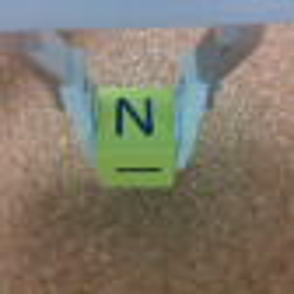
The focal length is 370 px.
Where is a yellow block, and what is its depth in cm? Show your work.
Position in the image: (134, 141)
Opposite edges: (96, 136), (173, 136)
Size in the image = 173 − 96 = 77 px
True size ≈ 3.5 cm
Depth = focal length × true size ÷ size in the image = 370 × 3.5 ÷ 77 = 16.8 cm
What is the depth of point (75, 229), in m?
0.199
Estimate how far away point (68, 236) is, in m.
0.197
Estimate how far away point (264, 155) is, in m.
0.215
